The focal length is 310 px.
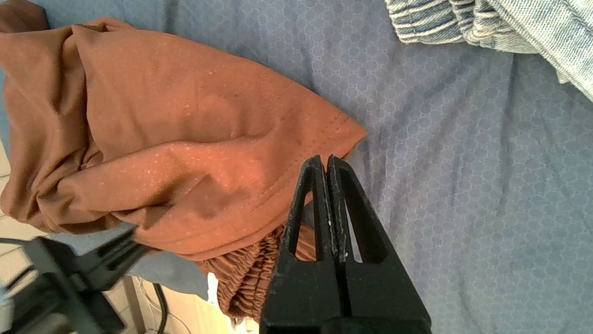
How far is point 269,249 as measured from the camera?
22.7cm

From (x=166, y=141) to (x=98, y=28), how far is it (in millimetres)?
124

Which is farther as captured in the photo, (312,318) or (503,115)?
(503,115)

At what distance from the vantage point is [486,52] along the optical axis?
0.174 metres

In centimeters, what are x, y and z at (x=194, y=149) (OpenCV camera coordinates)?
(-7.3, -1.3, 22.2)

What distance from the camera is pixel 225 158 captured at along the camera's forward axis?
0.213 meters

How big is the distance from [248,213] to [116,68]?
0.155 meters

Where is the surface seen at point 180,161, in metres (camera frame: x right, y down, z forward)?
(-0.087, -0.004, 0.230)

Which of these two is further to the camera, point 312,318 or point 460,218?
point 460,218

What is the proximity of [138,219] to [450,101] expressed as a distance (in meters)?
0.256

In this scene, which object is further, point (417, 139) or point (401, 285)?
point (417, 139)

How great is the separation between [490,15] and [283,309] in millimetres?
154

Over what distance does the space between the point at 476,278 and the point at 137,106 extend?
0.289m

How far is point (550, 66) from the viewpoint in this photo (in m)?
0.166

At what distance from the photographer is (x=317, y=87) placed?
0.219m

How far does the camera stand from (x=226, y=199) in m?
0.224

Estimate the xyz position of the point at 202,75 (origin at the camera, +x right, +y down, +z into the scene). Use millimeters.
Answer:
(-67, -65, 218)

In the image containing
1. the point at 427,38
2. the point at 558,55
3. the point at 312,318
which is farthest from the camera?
the point at 427,38

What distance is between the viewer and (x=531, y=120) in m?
0.176

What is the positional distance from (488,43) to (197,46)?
0.600 ft

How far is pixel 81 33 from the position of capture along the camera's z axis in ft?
0.807

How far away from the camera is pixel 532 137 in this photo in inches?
7.03

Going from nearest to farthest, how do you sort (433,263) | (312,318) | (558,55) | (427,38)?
1. (312,318)
2. (558,55)
3. (427,38)
4. (433,263)
